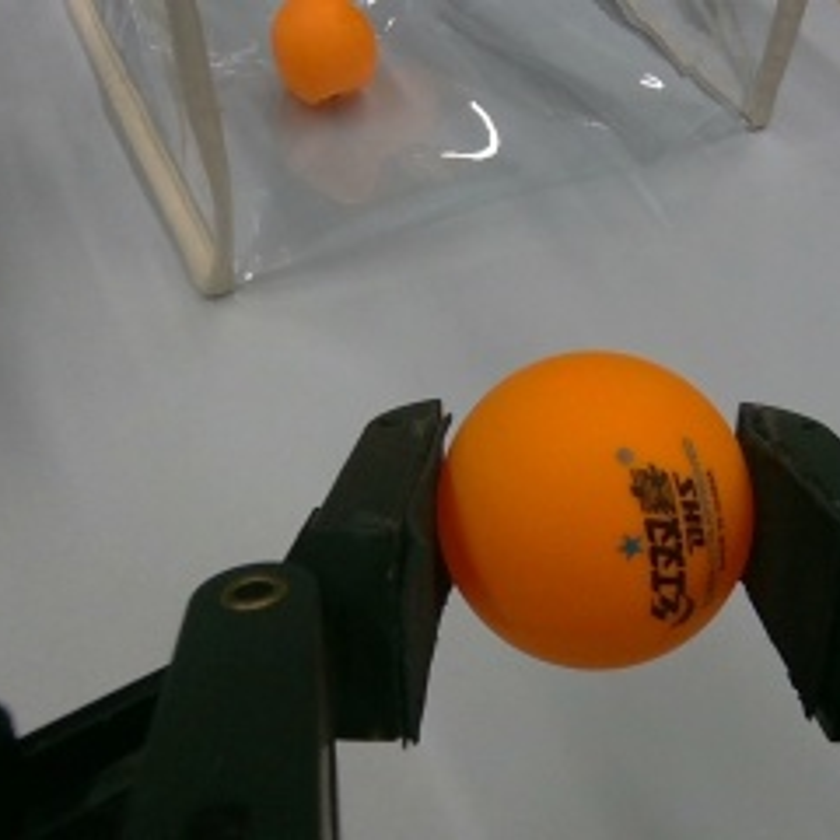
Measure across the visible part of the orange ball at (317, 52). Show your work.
Real size ≈ 3.7 cm
Edges: (274, 52), (376, 52)
Size in pixels = 376 − 274 = 102 px
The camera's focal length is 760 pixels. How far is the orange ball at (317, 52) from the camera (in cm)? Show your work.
Depth = focal length × real size ÷ size in pixels = 760 × 3.7 ÷ 102 = 27.6 cm
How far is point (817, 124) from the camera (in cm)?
33.3
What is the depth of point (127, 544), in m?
0.201
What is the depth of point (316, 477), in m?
0.217
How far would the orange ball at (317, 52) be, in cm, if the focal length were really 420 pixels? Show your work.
Depth = focal length × real size ÷ size in pixels = 420 × 3.7 ÷ 102 = 15.2 cm
